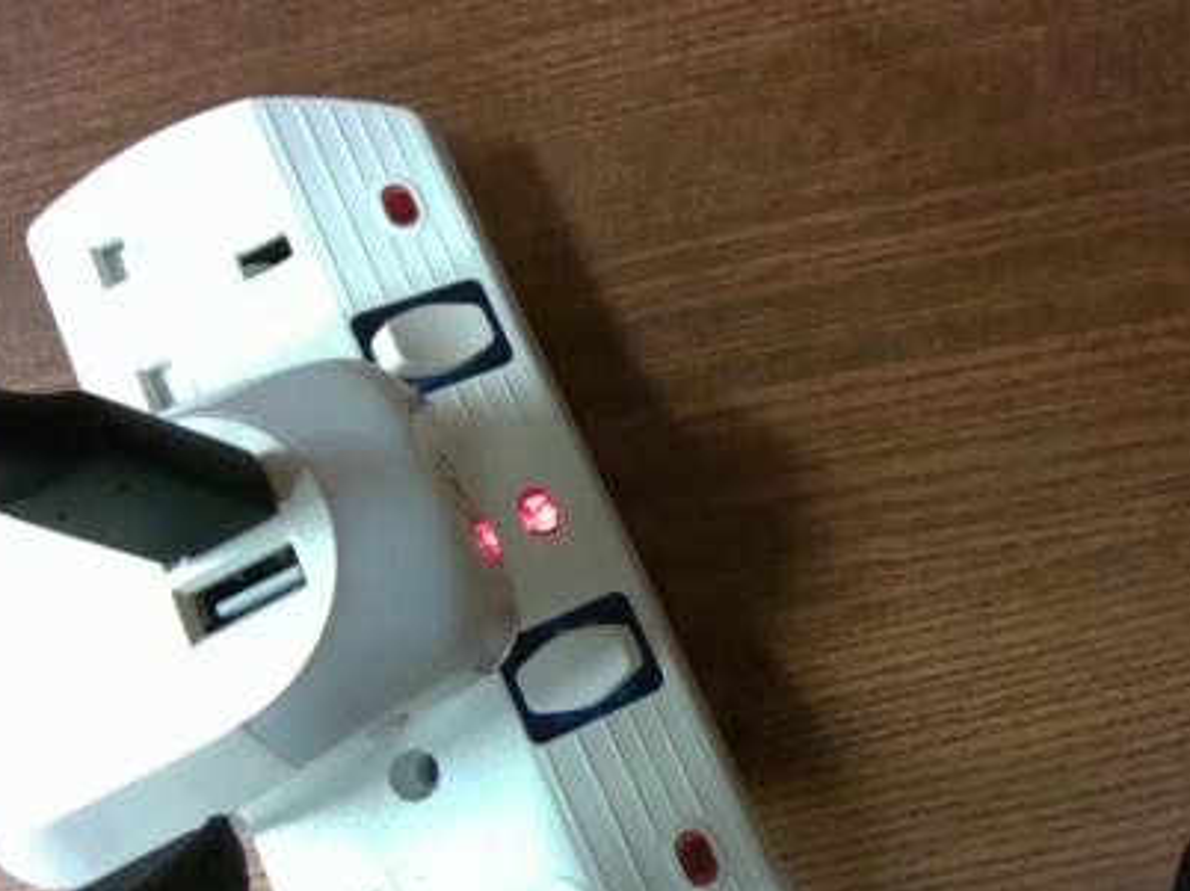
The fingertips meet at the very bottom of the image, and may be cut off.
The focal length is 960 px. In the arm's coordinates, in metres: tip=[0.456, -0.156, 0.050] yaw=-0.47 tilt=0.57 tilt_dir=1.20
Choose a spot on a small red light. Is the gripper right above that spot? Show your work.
Small red light: pixel (543, 513)
Going straight down, the gripper lands at: (726, 818)
Offset right in the picture ~ -0.026 m
Offset up in the picture ~ 0.043 m
Picture right, in the arm's axes = (cos(yaw), sin(yaw)) = (cos(-0.47), sin(-0.47)) = (0.892, -0.453)
Picture up, in the arm's axes = (-sin(yaw), cos(yaw)) = (0.453, 0.892)
Move = offset right * picture right + offset up * picture up = -0.026 * (0.892, -0.453) + 0.043 * (0.453, 0.892) = (-0.004, 0.050) m
Target = tip + move = (0.456, -0.156) + (-0.004, 0.050) = (0.452, -0.106) m
Distance to move = sqrt((-0.004)**2 + 0.050**2) = 0.050 m
Lined up (within 0.02 m)? 0.050 >= 0.02, so no
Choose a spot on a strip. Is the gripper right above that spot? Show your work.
Strip: pixel (632, 800)
Going straight down, the gripper lands at: (726, 818)
Offset right in the picture ~ -0.013 m
Offset up in the picture ~ 0.003 m
Picture right, in the arm's axes = (cos(yaw), sin(yaw)) = (cos(-0.47), sin(-0.47)) = (0.892, -0.453)
Picture up, in the arm's axes = (-sin(yaw), cos(yaw)) = (0.453, 0.892)
Move = offset right * picture right + offset up * picture up = -0.013 * (0.892, -0.453) + 0.003 * (0.453, 0.892) = (-0.010, 0.009) m
Target = tip + move = (0.456, -0.156) + (-0.010, 0.009) = (0.446, -0.147) m
Distance to move = sqrt((-0.010)**2 + 0.009**2) = 0.013 m
Lined up (within 0.02 m)? 0.013 < 0.02, so yes
